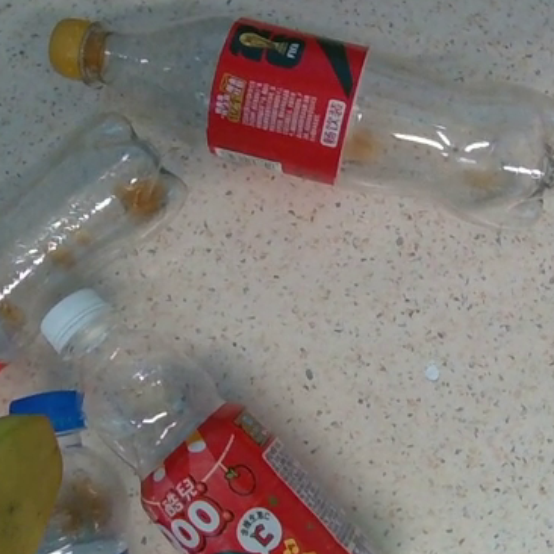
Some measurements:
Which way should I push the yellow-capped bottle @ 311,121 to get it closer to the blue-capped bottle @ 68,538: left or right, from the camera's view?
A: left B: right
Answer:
A: left
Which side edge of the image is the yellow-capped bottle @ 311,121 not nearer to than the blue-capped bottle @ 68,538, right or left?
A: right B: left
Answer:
B: left
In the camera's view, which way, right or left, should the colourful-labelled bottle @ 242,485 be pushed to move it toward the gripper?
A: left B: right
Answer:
B: right
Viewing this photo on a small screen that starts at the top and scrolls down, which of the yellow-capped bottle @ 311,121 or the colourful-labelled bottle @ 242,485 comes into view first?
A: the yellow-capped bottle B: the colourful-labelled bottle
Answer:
A: the yellow-capped bottle
